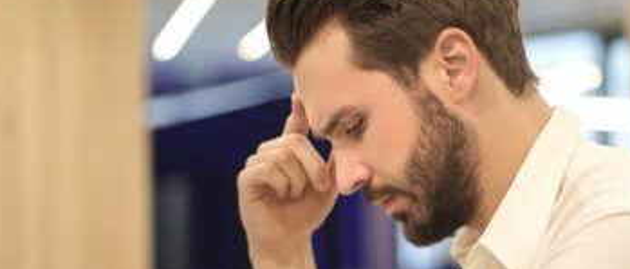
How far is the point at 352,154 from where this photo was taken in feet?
4.98

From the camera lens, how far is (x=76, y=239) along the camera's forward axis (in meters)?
4.37

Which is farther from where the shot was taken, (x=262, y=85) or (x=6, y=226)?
(x=262, y=85)

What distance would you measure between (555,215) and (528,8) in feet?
22.5

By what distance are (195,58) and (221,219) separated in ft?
5.48

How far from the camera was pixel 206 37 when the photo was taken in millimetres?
9075

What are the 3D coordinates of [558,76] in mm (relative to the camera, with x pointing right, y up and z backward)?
(1435, 341, -7856)

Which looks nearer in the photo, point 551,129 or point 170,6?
point 551,129

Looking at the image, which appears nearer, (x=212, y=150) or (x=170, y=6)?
(x=170, y=6)

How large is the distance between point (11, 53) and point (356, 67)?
3063 mm

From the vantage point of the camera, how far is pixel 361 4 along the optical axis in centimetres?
148

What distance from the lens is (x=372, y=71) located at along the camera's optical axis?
1474 mm

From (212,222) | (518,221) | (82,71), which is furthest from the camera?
(212,222)

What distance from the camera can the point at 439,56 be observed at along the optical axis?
4.85ft

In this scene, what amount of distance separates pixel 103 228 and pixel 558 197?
3168mm

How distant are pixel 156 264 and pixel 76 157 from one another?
761 cm

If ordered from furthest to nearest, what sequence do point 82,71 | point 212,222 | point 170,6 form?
point 212,222 → point 170,6 → point 82,71

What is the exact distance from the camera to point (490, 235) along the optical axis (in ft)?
4.55

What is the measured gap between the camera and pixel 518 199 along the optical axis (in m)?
1.38

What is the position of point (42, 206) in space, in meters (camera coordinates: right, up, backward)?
(-0.88, -0.23, -4.39)

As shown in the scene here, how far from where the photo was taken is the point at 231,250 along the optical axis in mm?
12214

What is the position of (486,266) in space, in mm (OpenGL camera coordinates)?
(190, -146, -1475)

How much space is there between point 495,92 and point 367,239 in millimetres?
9645
